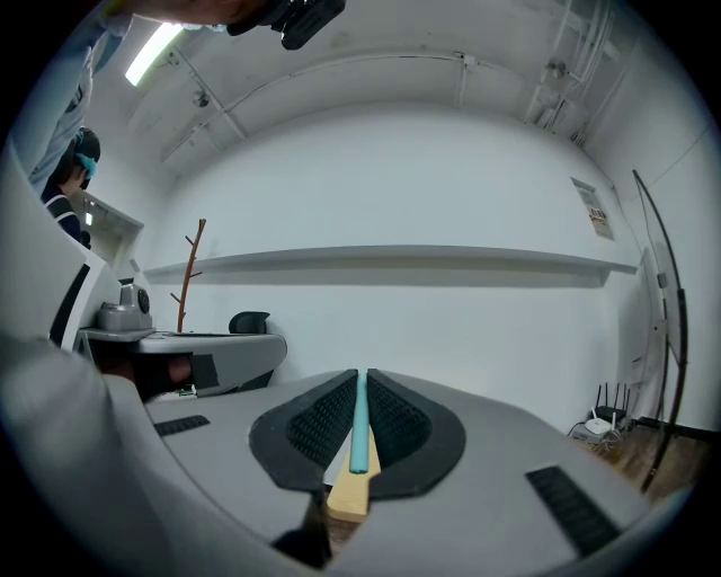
Operator: How far away does the spot at pixel (415, 302) sit from the point where this was shot (inches)? Just the number.
Robot: 34.5
Operator: Tell me how far it is between the spot at pixel (213, 240) and the spot at pixel (469, 370). Give it in inches. Just the number.
Robot: 74.5
Operator: Identify the one closer to the camera: the spot at pixel (213, 240) or the spot at pixel (245, 165).
Robot: spot at pixel (213, 240)
